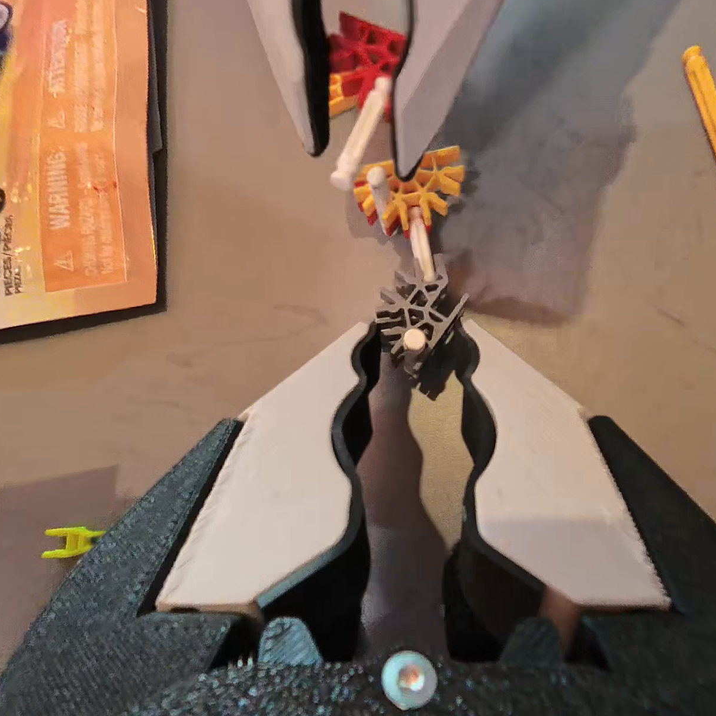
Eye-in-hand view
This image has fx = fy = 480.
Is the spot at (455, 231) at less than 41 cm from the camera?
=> Yep.
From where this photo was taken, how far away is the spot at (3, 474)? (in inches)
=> About 7.7 in.
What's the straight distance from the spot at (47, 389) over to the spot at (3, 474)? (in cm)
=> About 3.4 cm.
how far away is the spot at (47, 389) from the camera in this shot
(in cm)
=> About 20.1 cm.
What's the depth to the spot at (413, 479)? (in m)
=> About 0.154 m.
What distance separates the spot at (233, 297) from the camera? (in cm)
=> About 18.9 cm.
